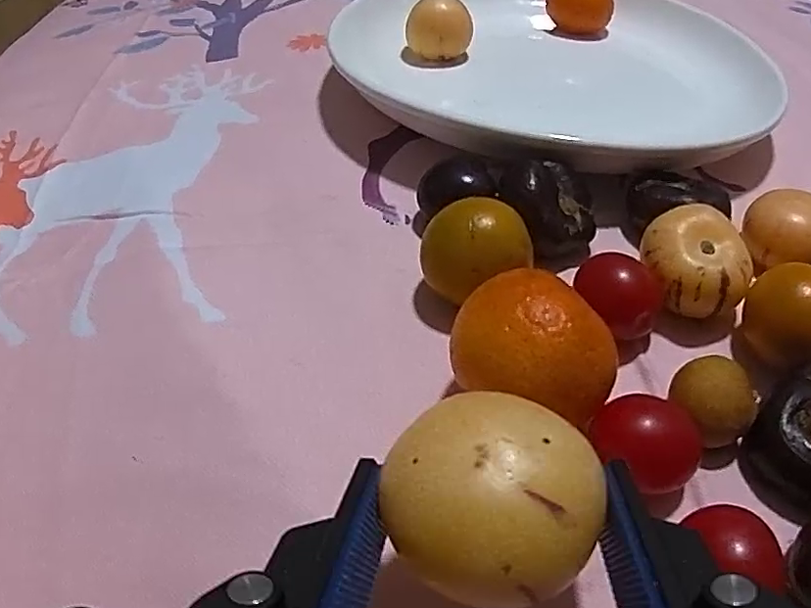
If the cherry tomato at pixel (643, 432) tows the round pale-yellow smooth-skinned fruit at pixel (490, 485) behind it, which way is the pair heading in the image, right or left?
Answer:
Right
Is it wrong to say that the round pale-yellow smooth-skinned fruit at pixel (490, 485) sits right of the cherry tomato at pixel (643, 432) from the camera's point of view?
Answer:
Yes
